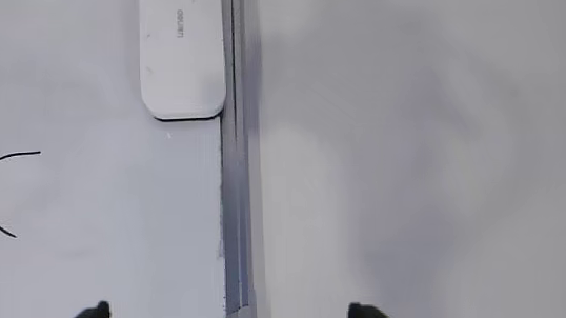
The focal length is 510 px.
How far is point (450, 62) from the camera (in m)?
0.41
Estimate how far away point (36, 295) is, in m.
0.37
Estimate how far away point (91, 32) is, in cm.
41.3
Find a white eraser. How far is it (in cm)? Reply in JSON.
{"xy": [183, 87], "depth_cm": 37.3}
